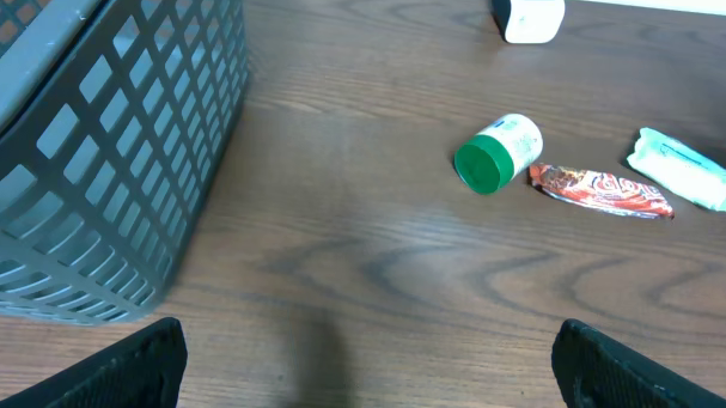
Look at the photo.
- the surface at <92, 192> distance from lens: 22 cm
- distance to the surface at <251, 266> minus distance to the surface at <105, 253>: 15 cm
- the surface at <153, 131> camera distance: 27 cm
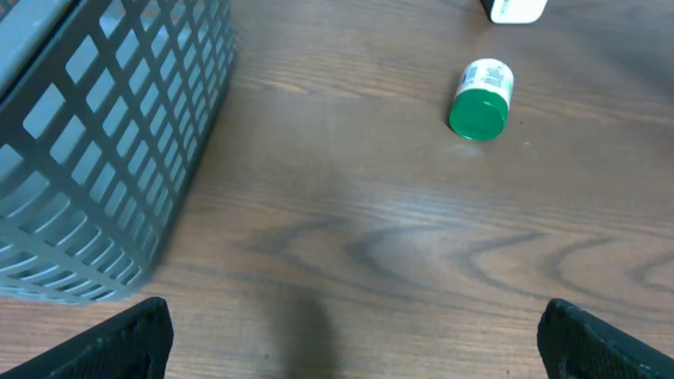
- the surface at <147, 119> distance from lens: 29 cm
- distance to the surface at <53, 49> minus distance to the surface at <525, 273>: -23 cm
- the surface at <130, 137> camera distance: 27 cm
